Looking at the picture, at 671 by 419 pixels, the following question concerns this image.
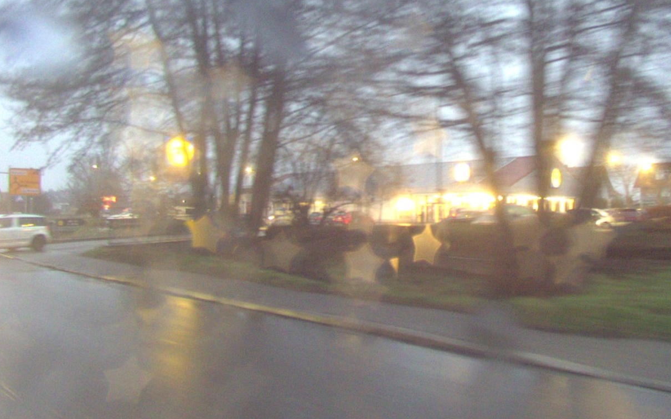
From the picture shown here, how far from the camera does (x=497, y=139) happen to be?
12.8m

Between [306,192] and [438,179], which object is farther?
[306,192]

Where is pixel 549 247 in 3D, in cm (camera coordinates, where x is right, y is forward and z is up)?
(441, 1095, -76)

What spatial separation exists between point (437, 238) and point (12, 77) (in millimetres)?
11849

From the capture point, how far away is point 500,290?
461 inches

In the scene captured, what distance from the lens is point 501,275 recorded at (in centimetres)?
1187

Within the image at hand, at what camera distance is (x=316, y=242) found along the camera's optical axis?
2318 cm

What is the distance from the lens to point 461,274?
14784 millimetres

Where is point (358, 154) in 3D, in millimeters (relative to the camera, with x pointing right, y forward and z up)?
(1008, 23052, 2219)

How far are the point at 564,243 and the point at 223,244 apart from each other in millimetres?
11149

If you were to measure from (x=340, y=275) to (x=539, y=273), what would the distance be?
8.05 metres

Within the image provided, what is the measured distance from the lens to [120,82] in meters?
16.6

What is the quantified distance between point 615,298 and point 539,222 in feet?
11.3

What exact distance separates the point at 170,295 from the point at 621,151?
9075 millimetres

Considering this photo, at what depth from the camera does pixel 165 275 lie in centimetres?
1406

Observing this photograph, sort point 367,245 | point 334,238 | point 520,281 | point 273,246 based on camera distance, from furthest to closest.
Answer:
1. point 273,246
2. point 334,238
3. point 367,245
4. point 520,281

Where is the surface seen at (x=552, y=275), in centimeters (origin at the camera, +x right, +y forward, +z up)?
(438, 1076, -129)

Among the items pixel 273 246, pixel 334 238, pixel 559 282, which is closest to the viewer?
pixel 559 282

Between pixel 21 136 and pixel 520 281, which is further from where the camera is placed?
pixel 21 136

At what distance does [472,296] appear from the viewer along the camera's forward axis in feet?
40.5

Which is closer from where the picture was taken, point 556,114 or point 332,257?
point 556,114

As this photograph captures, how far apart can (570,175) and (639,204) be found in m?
5.24

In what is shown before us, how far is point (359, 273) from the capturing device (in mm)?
17345
